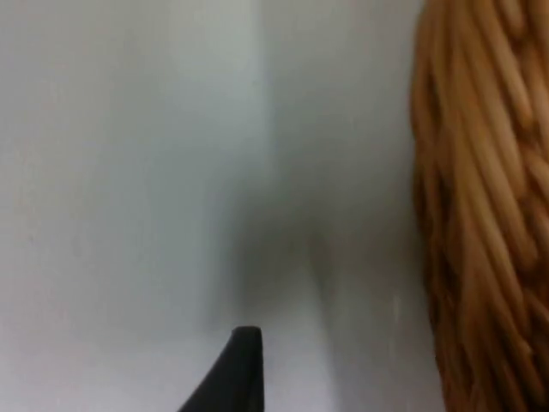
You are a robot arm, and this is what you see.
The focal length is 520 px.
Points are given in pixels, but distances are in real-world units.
| pixel (x=113, y=59) distance from pixel (x=69, y=25) | 0.012 meters. |
| Euclidean distance pixel (x=331, y=366) to pixel (x=29, y=95) | 0.106 meters. |
| pixel (x=76, y=283) ↔ pixel (x=202, y=45) distance | 0.065 meters. |
| nearest to cam (pixel (x=76, y=283)|pixel (x=331, y=366)) | Pixel (x=76, y=283). |
